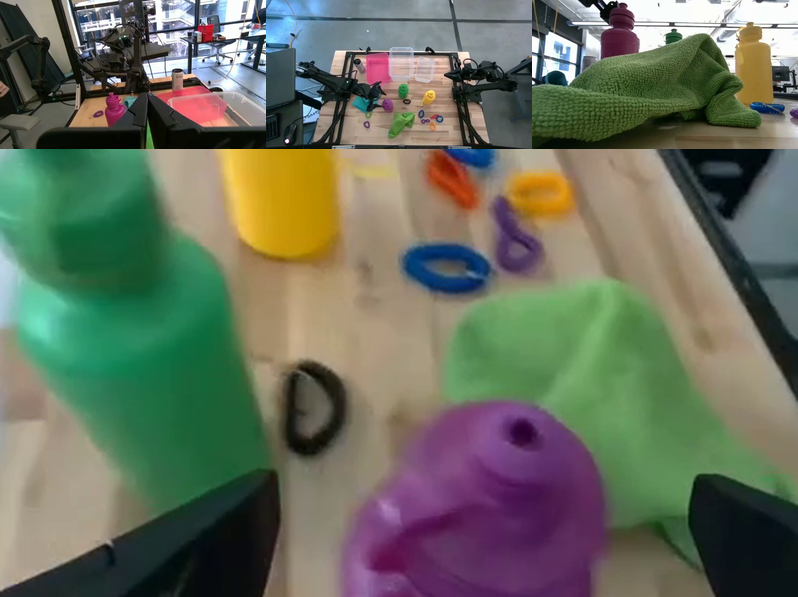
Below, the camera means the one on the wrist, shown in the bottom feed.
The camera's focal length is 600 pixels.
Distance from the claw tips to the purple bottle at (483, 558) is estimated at 0.014 m.
